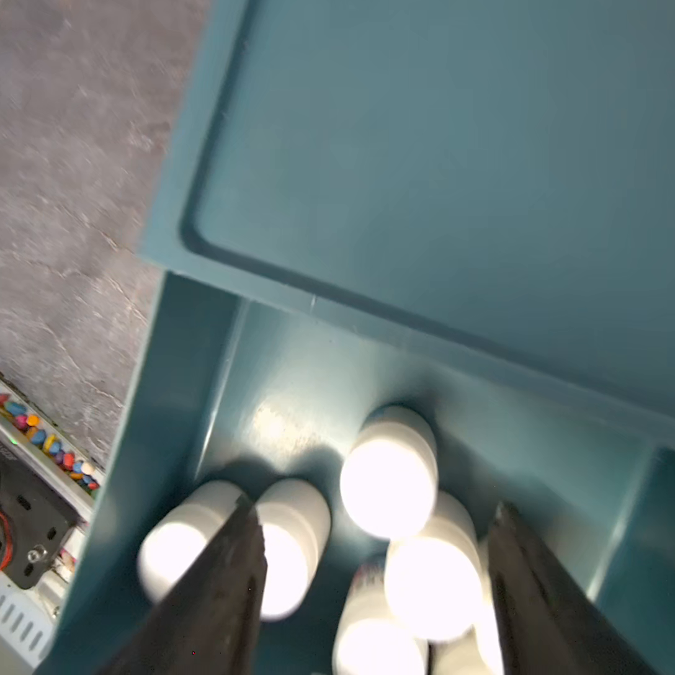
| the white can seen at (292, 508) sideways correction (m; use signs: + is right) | -0.03 |
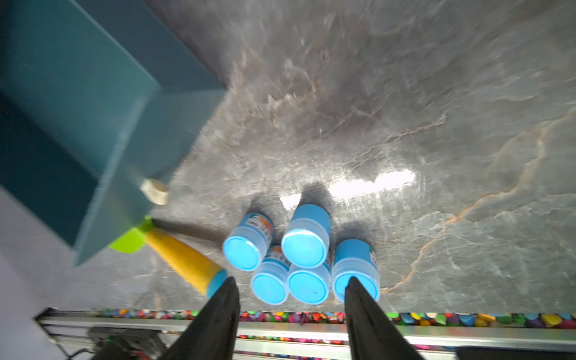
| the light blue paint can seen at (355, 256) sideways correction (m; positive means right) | 0.05 |
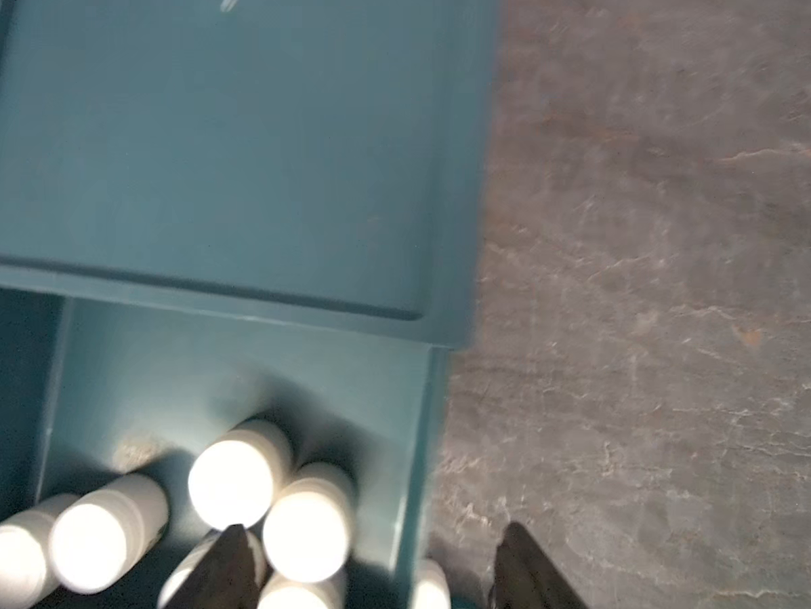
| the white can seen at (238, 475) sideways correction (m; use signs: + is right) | -0.05 |
